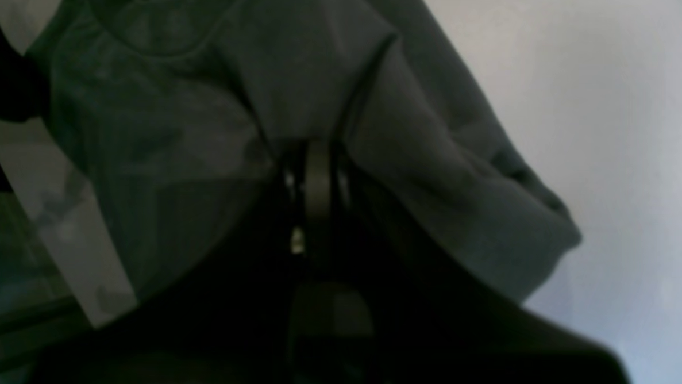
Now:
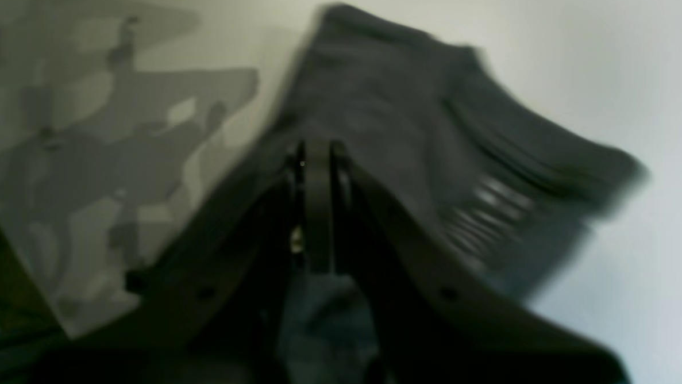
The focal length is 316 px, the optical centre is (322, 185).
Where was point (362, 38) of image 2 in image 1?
out of view
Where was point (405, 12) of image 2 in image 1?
out of view
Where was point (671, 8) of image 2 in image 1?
out of view
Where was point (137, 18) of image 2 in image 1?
out of view
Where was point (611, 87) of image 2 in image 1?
out of view
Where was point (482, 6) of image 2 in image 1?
out of view
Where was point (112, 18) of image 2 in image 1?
out of view
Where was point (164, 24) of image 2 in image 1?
out of view
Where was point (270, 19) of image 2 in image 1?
out of view
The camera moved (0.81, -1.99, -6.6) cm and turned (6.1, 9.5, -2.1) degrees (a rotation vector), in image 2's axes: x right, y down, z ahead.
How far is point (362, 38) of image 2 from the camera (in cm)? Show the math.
Match in image 1: out of view, so can't triangulate
Depth by eye ~ 20.6 cm
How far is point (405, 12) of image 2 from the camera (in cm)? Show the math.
Match in image 1: out of view, so can't triangulate
Depth by eye ~ 20.6 cm
